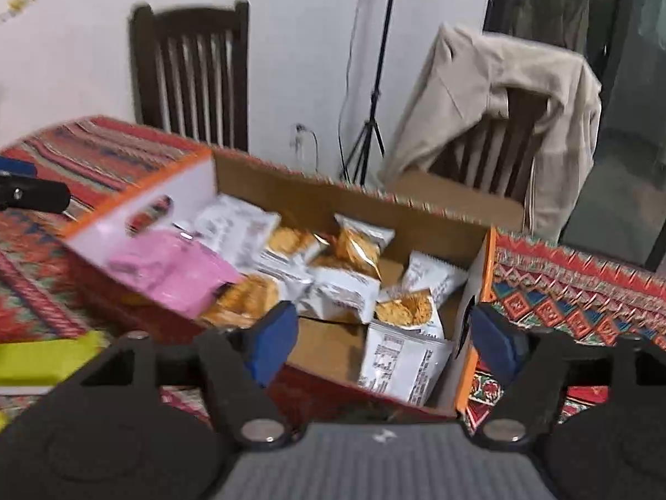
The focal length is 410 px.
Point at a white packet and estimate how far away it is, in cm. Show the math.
Location: (339, 296)
Endpoints: (308, 291), (376, 300)
Apparent span = √((376 - 308)² + (300 - 291)²) = 69 px
True span ≈ 5.6 cm
Distance from the camera = focal length × true span / apparent span = 410 × 5.6 / 69 = 33.3 cm
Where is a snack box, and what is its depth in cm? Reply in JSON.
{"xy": [327, 351], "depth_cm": 30.3}
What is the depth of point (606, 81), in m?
1.549
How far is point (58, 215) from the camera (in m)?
0.380
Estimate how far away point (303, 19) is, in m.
1.275
